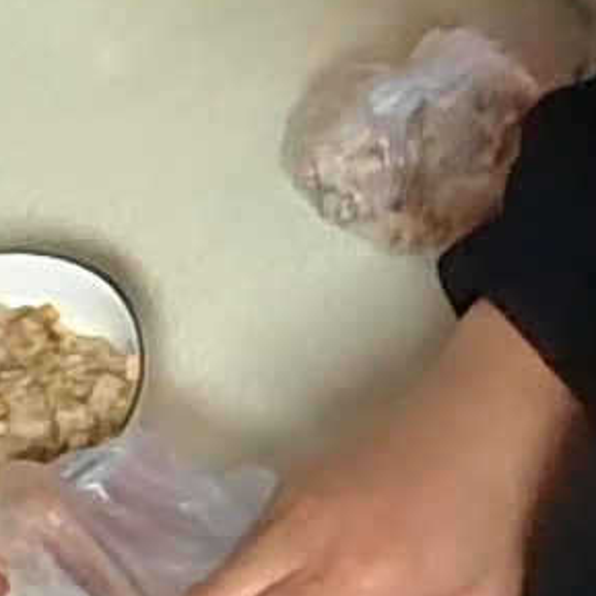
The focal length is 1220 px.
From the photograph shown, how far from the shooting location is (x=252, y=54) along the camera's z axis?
1.924ft

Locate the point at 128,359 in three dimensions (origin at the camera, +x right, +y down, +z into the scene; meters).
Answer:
(-0.067, 0.024, 0.485)

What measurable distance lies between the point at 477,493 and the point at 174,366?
0.695 ft

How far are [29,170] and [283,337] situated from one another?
0.15 meters

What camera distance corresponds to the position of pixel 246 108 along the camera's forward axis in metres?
0.58

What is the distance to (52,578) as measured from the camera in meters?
0.40

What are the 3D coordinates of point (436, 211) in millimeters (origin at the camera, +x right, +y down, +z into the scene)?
(59, -38, 529)

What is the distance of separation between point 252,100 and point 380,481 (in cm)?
27.4

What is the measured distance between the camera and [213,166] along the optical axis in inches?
22.65

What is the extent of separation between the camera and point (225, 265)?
21.94 inches

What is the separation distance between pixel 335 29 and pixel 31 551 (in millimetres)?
301

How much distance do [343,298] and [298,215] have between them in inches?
1.81

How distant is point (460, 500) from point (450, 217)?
20.3 cm

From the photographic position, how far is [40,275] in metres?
0.50

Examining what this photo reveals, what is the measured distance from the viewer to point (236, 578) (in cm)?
36.0

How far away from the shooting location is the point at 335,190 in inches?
20.43

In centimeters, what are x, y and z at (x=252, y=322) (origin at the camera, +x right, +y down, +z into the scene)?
(-2.0, 1.1, 54.5)

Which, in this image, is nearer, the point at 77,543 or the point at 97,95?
the point at 77,543

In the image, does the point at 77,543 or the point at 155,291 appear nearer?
the point at 77,543

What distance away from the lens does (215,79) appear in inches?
22.99
